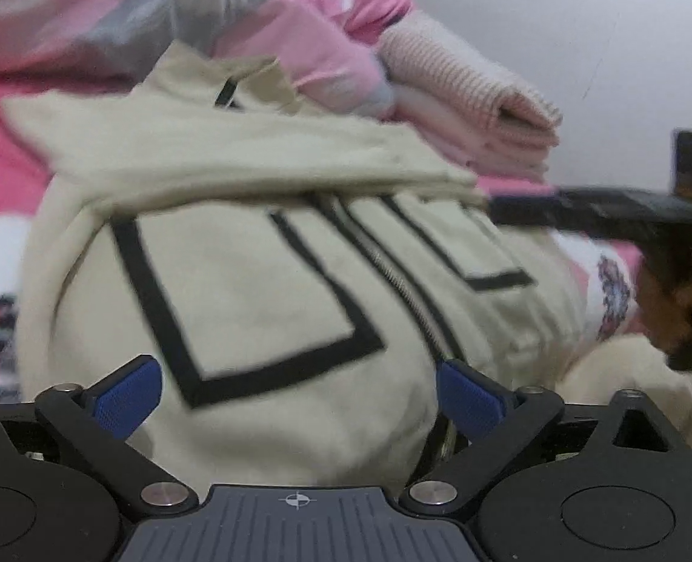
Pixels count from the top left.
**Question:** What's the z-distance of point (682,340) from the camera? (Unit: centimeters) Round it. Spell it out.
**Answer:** Twenty-four centimetres.

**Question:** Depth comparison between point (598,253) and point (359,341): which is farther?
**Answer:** Point (598,253).

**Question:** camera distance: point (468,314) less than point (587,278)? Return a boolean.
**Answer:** True

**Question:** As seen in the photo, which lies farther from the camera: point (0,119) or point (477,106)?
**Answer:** Point (477,106).

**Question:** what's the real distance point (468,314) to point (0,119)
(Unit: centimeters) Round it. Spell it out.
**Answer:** Forty-one centimetres.

